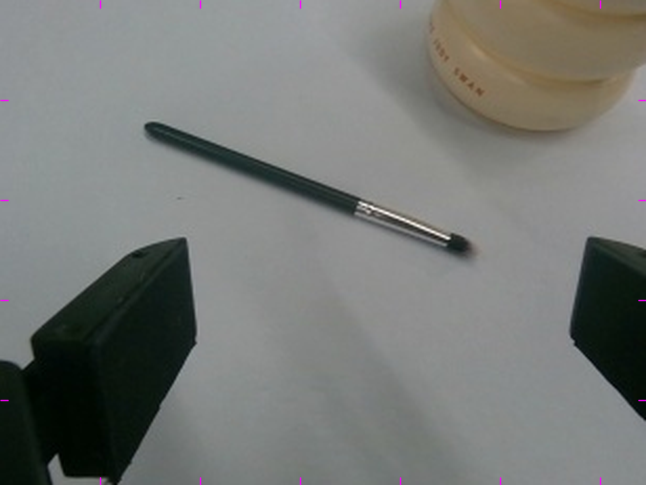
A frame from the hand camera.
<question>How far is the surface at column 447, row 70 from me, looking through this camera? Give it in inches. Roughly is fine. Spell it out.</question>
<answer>Eight inches.</answer>
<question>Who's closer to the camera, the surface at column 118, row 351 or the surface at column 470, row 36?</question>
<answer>The surface at column 118, row 351.</answer>
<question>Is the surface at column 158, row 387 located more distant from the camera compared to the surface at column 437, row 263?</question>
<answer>No.</answer>
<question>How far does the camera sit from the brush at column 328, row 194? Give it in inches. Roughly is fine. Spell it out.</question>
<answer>Eight inches.</answer>
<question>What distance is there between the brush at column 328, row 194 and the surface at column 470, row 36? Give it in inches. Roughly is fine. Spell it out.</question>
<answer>Four inches.</answer>
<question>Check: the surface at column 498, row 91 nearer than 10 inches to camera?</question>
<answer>Yes.</answer>
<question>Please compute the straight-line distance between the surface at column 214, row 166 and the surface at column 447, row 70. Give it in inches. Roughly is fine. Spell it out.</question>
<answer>Five inches.</answer>
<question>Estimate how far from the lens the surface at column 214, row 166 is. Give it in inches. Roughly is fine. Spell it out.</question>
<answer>Eight inches.</answer>
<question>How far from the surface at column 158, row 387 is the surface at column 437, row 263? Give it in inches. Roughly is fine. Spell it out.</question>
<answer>Five inches.</answer>
